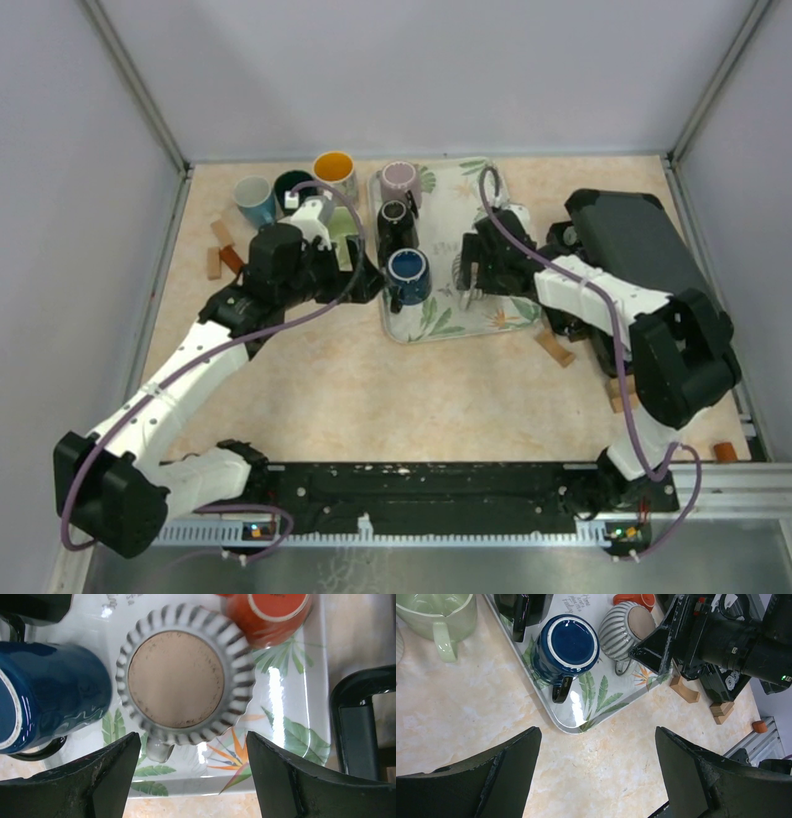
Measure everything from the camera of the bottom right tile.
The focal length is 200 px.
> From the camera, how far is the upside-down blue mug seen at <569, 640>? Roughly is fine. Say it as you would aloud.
twenty-seven centimetres
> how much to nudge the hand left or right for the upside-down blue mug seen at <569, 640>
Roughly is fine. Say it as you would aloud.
four centimetres left
